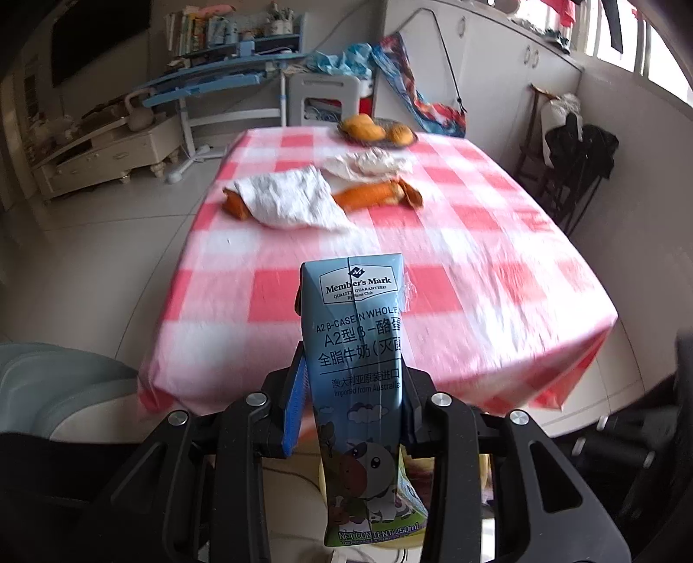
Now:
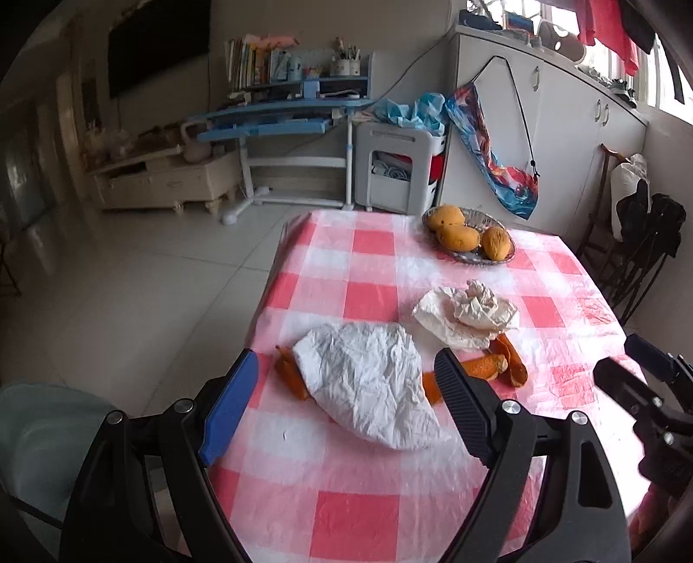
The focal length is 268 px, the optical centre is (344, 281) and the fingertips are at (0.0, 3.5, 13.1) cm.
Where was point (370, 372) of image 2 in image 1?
[289, 185]
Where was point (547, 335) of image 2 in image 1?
[446, 187]
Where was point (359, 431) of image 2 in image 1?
[282, 218]
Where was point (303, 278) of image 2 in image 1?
[242, 163]
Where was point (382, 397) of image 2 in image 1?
[297, 197]
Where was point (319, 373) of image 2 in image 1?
[253, 192]
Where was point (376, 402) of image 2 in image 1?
[293, 199]
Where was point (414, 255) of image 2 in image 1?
[329, 145]
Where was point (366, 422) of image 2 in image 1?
[286, 210]
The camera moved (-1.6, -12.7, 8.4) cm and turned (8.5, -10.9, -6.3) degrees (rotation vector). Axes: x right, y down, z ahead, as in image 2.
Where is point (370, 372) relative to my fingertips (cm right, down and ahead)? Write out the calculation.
In image 1: (289, 185)
Lens distortion: too large to triangulate
Estimated depth ≈ 18.7 cm
Right of the camera ≈ 1.9 cm
Down from the camera ≈ 6.6 cm
Offset = (right, down, depth) - fingertips = (1.9, 6.6, 18.7) - (0.0, 3.5, 13.1) = (1.9, 3.1, 5.6) cm
Between the fingers? no
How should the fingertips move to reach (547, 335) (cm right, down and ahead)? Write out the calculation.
In image 1: (446, 187)
Lens distortion: too large to triangulate
Estimated depth ≈ 24.1 cm
Right of the camera ≈ 23.7 cm
Down from the camera ≈ 6.3 cm
Offset = (right, down, depth) - fingertips = (23.7, 6.3, 24.1) - (0.0, 3.5, 13.1) = (23.7, 2.8, 11.0) cm
Between the fingers? no
